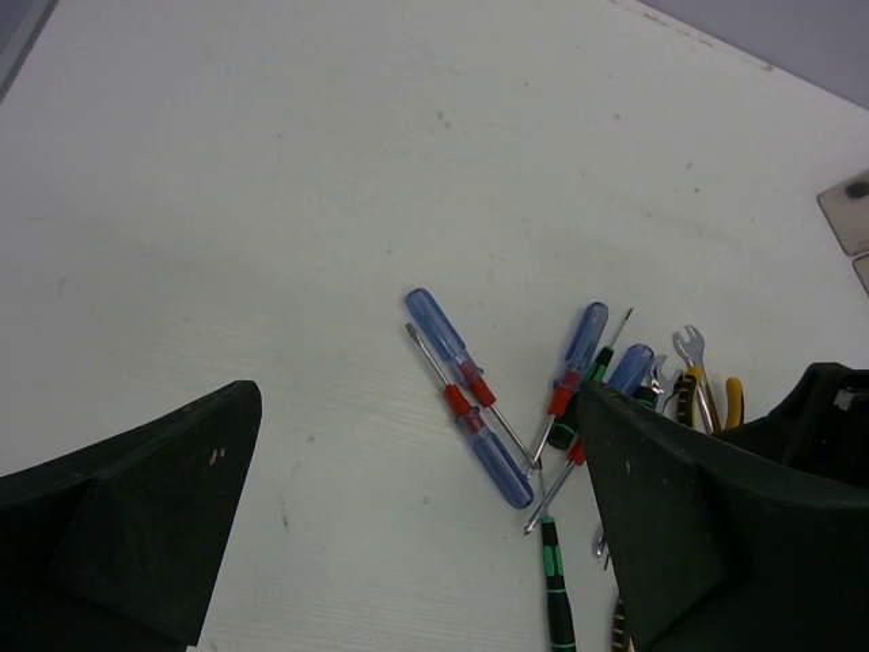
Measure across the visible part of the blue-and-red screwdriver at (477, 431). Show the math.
Real span: about 15.5 cm
Endpoints: (406, 328), (527, 504)
Span in the image = sqrt((527 - 406)^2 + (504 - 328)^2) = 214 px
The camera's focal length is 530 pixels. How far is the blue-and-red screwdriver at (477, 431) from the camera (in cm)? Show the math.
Depth = focal length * real span / span in the image = 530 * 15.5 / 214 = 38.4 cm
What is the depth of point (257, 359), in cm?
36.5
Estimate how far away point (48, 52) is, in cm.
37.4
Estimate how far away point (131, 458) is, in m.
0.09
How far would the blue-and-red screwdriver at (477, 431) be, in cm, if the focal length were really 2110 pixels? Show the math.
Depth = focal length * real span / span in the image = 2110 * 15.5 / 214 = 152.8 cm
